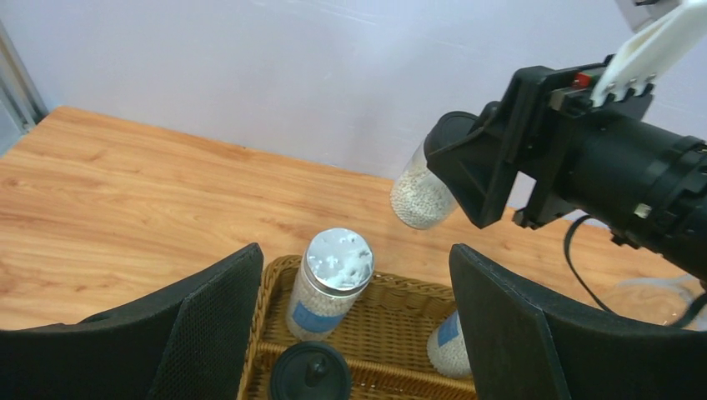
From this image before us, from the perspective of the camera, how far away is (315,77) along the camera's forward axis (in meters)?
0.470

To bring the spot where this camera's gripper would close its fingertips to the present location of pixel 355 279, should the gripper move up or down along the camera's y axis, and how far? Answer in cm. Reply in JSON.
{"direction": "down", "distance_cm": 4.1}

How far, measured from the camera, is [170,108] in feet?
1.717

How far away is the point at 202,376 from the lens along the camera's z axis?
8.8 cm

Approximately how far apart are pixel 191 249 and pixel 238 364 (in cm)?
36.1

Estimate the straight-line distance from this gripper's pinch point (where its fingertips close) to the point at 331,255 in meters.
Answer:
0.144

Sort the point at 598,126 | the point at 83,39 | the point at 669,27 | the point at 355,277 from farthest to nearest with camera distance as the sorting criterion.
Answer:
the point at 83,39 > the point at 355,277 > the point at 598,126 > the point at 669,27

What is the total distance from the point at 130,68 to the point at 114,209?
192mm

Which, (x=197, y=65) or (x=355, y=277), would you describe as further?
(x=197, y=65)

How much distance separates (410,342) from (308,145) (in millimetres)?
318

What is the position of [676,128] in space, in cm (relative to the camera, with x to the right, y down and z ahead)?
(43.0, -10.2, 48.3)

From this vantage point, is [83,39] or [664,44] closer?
[664,44]

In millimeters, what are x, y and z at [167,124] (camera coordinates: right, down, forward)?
(-292, -120, 545)

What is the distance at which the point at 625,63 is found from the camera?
0.166 metres

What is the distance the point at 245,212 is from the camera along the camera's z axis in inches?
19.28

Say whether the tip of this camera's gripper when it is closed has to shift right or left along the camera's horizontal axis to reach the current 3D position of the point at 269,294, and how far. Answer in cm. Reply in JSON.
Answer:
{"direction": "left", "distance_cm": 9.0}

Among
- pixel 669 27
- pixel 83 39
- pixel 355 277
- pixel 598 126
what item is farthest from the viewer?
pixel 83 39

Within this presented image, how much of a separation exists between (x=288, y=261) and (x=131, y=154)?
0.304 metres

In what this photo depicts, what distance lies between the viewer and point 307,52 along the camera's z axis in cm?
44.5

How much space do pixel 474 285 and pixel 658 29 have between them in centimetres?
14.4

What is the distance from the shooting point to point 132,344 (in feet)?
0.196

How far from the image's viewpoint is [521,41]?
41.4 centimetres

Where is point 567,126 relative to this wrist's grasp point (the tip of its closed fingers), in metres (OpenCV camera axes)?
(0.107, -0.058, 0.033)

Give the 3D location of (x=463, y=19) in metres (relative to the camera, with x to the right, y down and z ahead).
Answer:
(0.116, -0.207, 0.402)

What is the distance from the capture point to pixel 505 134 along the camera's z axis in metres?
0.198

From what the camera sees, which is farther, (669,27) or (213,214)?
(213,214)

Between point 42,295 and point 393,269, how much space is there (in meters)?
0.393
